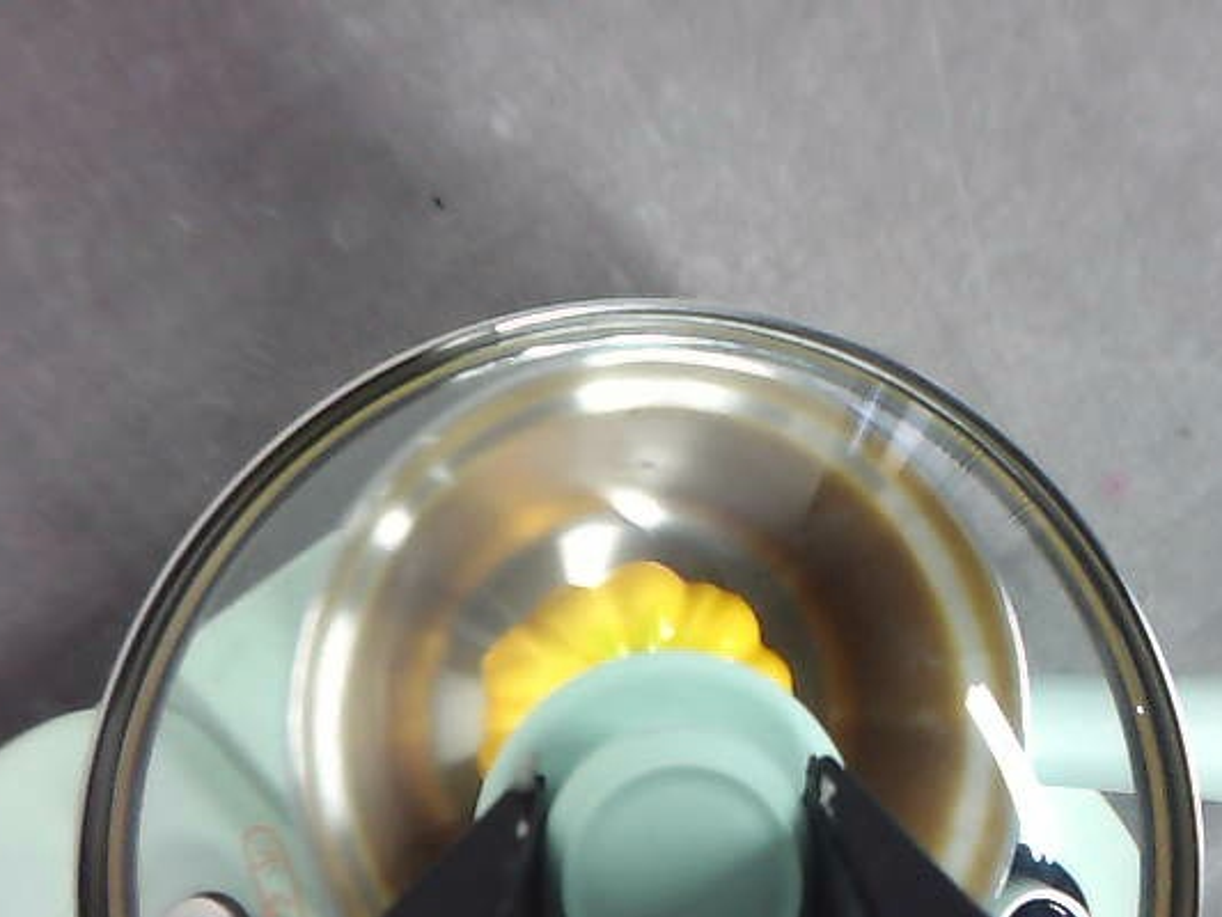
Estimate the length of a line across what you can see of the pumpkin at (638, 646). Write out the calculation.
Actual size: about 5.0 cm
Opposite edges: (482, 686), (755, 617)
Size in the image = sqrt((755 - 482)^2 + (686 - 617)^2) = 282 px
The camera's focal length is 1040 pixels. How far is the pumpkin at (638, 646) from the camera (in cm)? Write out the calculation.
Depth = focal length * actual size / size in the image = 1040 * 5.0 / 282 = 18.4 cm
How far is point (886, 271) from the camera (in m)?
0.398
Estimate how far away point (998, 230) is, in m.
0.408
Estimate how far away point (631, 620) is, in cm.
18.4
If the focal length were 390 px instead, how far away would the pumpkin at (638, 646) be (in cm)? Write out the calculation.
Depth = focal length * actual size / size in the image = 390 * 5.0 / 282 = 6.9 cm
